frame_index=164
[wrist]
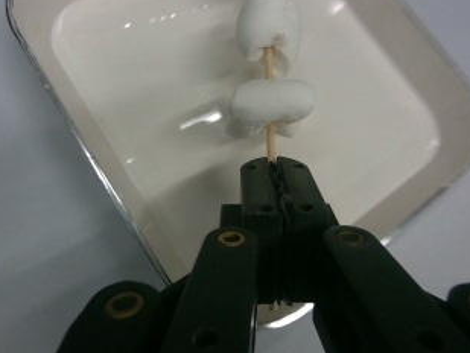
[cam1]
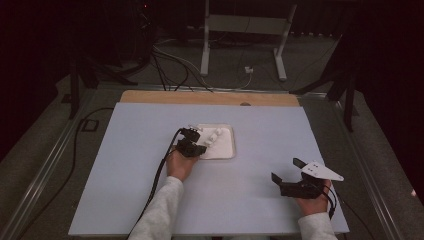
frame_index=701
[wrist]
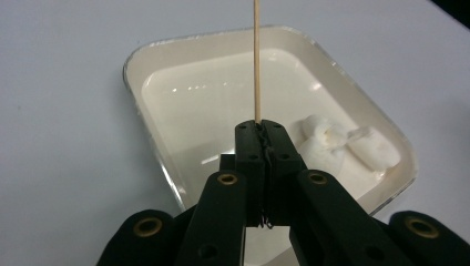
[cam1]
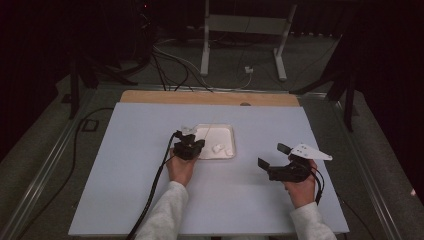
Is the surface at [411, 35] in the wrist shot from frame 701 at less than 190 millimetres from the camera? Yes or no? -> no
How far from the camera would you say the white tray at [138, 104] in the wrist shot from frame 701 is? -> ~129 millimetres
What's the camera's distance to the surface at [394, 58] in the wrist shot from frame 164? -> ~159 millimetres
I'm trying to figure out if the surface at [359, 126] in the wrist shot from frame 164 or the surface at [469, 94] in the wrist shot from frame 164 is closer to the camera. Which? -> the surface at [359, 126] in the wrist shot from frame 164
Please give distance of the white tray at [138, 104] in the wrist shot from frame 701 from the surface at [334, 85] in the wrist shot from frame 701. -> ~145 millimetres
